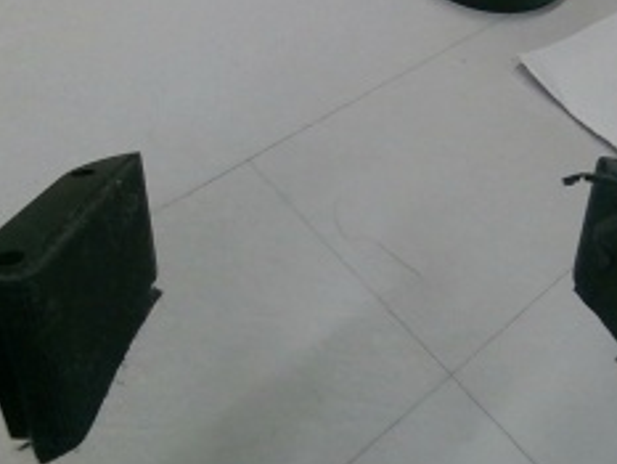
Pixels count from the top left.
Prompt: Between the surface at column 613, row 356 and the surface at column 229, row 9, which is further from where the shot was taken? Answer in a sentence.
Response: The surface at column 229, row 9 is more distant.

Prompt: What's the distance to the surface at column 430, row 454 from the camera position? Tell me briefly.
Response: Close to 13.7 centimeters.

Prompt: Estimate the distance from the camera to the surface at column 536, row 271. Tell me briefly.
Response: Roughly 16.7 centimeters from the viewpoint.

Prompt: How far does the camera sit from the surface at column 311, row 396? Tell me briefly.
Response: About 14.4 centimeters.

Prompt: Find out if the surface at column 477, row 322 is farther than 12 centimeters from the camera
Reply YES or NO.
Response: YES.

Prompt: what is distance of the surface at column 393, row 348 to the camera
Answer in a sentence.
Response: It's 15.2 centimeters away.

